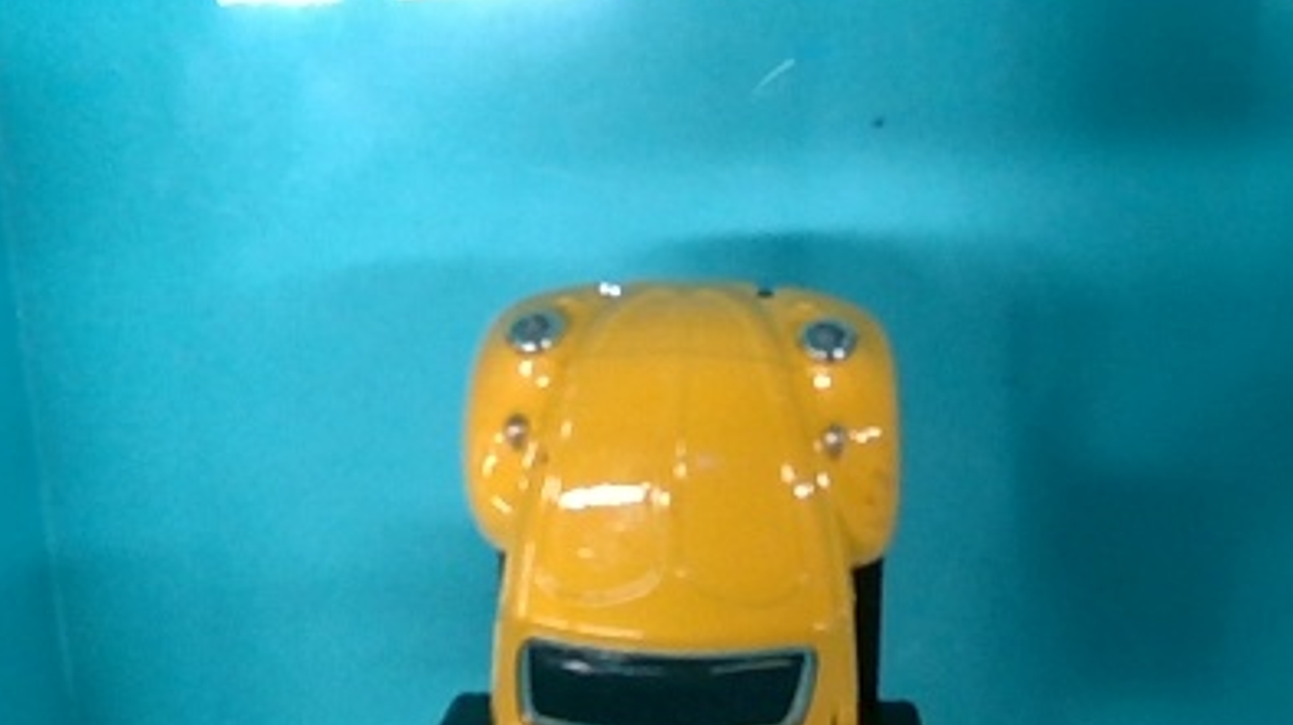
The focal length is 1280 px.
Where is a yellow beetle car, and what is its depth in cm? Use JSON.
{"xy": [680, 444], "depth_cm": 12.9}
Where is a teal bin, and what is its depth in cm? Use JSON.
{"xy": [1271, 592], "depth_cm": 20.4}
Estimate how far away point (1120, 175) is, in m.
0.19
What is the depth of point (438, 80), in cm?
18.8
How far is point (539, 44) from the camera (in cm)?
18.6
